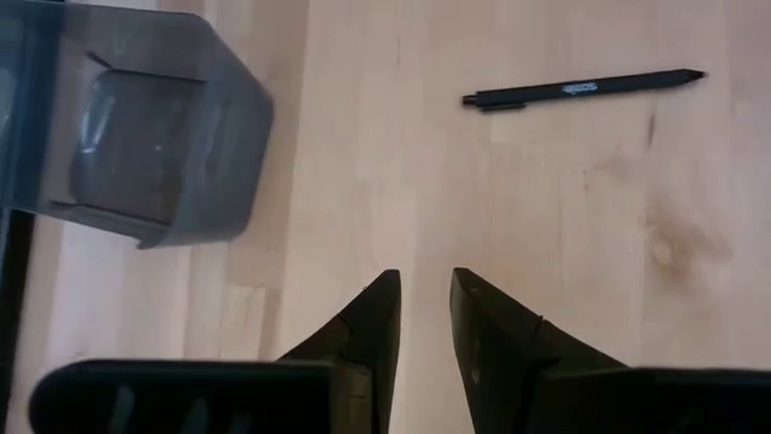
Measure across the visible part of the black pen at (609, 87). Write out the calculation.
Physical size ≈ 14.5 cm
Opposite edges: (463, 103), (701, 77)
Apparent size = √((701 − 463)² + (103 − 77)²) = 239 px
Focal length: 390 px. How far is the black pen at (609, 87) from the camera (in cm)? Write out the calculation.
Distance = focal length × physical size / apparent size = 390 × 14.5 / 239 = 23.7 cm
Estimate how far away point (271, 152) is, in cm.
29.8
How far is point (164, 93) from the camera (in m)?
0.323
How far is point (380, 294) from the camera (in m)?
0.087
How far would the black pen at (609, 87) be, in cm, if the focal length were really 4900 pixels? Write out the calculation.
Distance = focal length × physical size / apparent size = 4900 × 14.5 / 239 = 297.3 cm
